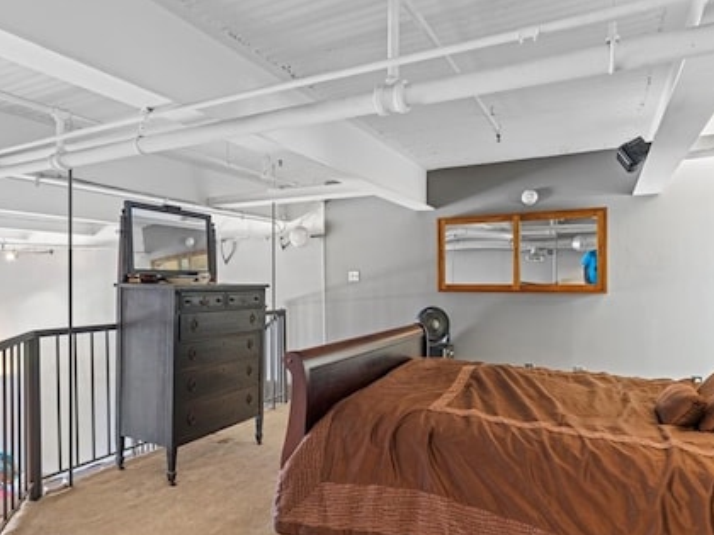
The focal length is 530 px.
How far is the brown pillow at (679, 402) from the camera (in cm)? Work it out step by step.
Opposite edges: (654, 405), (705, 405)
Actual size ≈ 19.3 cm
Size in pixels = 705 − 654 = 51 px
Depth = focal length × actual size / size in pixels = 530 × 19.3 / 51 = 200.6 cm
